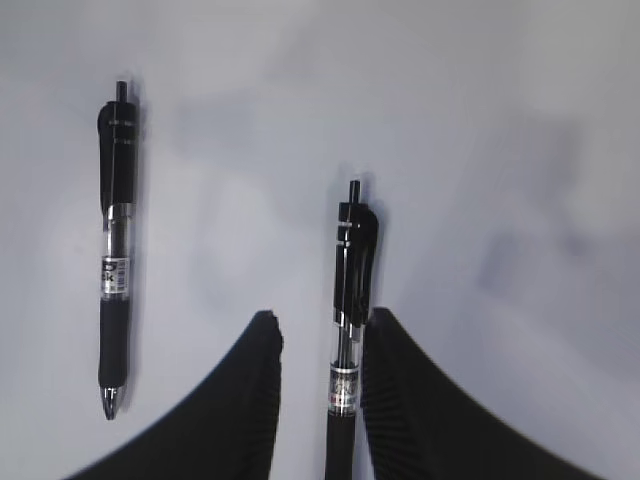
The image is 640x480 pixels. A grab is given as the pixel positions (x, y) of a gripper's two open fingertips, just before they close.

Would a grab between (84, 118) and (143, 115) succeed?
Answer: No

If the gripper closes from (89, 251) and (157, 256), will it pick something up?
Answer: Yes

